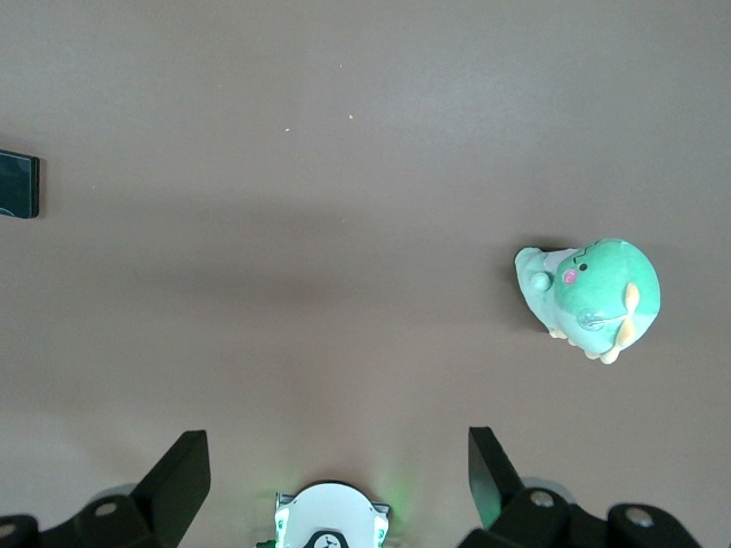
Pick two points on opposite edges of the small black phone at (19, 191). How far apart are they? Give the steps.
Physical size ≈ 8.3 cm
Opposite edges: (19, 154), (19, 217)
Size in the image = 217 - 154 = 63 px
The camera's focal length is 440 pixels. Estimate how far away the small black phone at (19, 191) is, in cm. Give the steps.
Distance = focal length × physical size / size in the image = 440 × 8.3 / 63 = 58.0 cm
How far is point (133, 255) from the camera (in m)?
0.62
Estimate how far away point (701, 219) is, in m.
0.59
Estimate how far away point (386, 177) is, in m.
0.58
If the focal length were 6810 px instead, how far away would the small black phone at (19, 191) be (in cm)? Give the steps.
Distance = focal length × physical size / size in the image = 6810 × 8.3 / 63 = 897.2 cm
